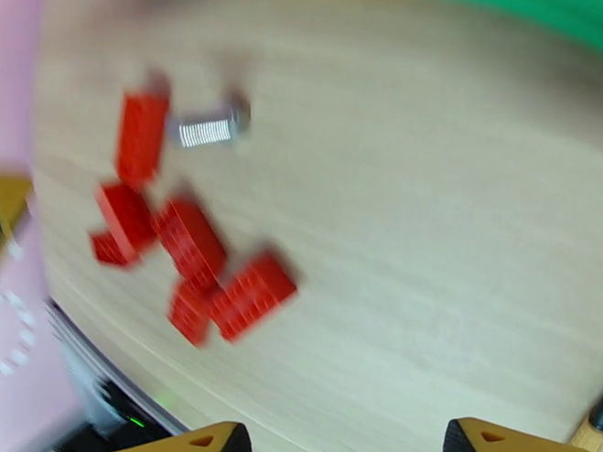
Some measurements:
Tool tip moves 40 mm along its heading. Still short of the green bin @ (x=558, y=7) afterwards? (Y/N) Y.
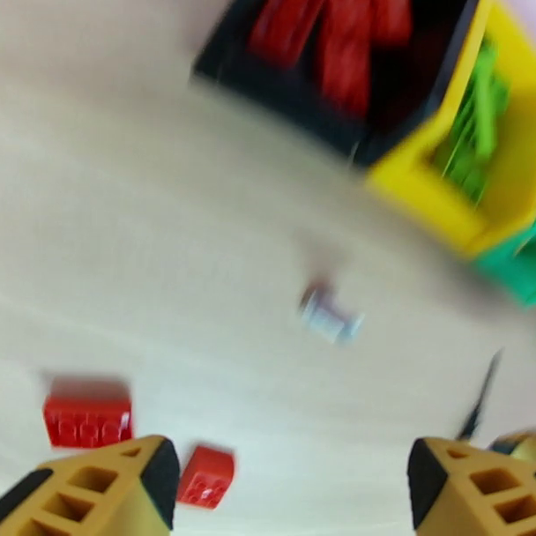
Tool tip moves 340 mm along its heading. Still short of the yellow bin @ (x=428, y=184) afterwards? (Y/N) N.
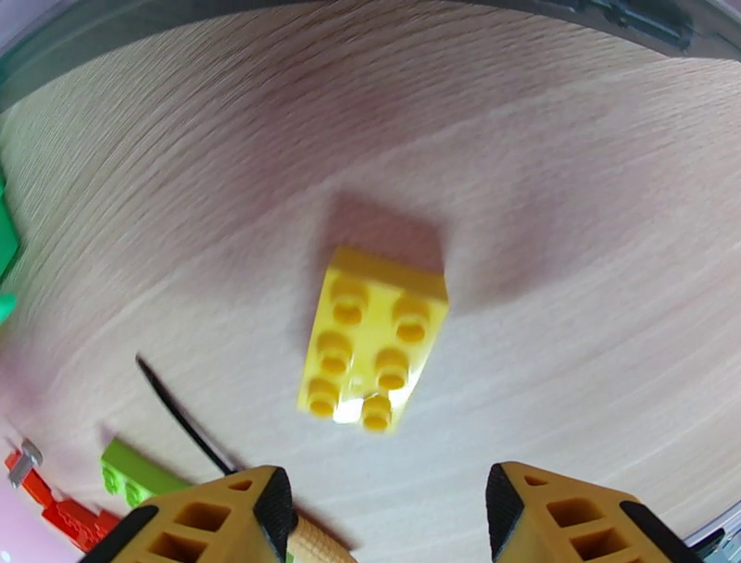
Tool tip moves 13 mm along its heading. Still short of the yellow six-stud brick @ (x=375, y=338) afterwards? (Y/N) Y.
